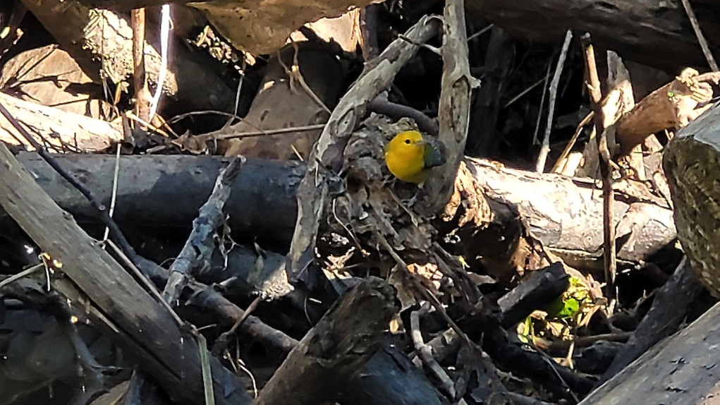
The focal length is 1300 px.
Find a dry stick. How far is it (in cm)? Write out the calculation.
Pixel: (604, 170)
Edges: (589, 33), (612, 307)
Span in pixels = √((612 − 589)² + (307 − 33)²) = 275 px
True span ≈ 47.8 cm
Depth = focal length × true span / span in pixels = 1300 × 47.8 / 275 = 226.0 cm
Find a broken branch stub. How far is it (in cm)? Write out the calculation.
Pixel: (339, 138)
Edges: (263, 293), (426, 16)
Span in pixels = √((426 − 263)² + (293 − 16)²) = 321 px
True span ≈ 49.9 cm
Depth = focal length × true span / span in pixels = 1300 × 49.9 / 321 = 202.1 cm
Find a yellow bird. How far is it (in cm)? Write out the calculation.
Pixel: (412, 156)
Edges: (385, 150), (443, 164)
Span in pixels = √((443 − 385)² + (164 − 150)²) = 60 px
True span ≈ 9.2 cm
Depth = focal length × true span / span in pixels = 1300 × 9.2 / 60 = 199.3 cm
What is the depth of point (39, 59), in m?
2.55
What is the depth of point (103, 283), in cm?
162.5
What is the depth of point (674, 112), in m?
2.27
